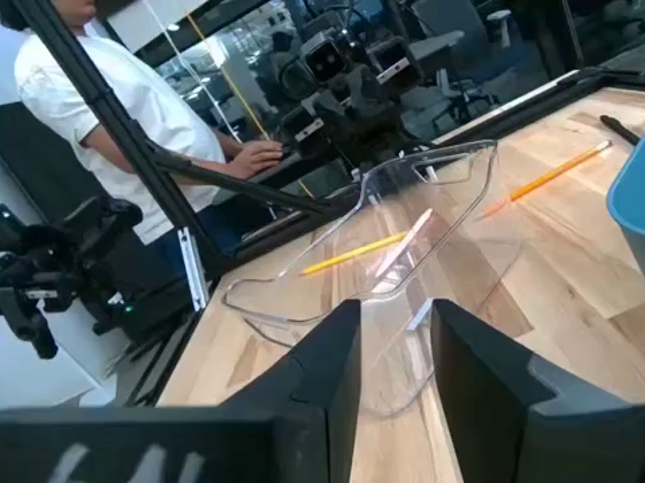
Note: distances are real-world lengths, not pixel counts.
Query: Calculate the distance from pixel (566, 62) to pixel (475, 219).
Result: Estimated: 328.7 centimeters.
Query: Calculate the distance from pixel (457, 404) to pixel (638, 412).
Result: Estimated: 5.0 centimeters.
Query: Calculate the distance from pixel (63, 238) to pixel (101, 384).
Result: Estimated: 255.9 centimeters.
Query: Estimate depth: pixel (475, 219).
Result: 51.2 centimeters from the camera.
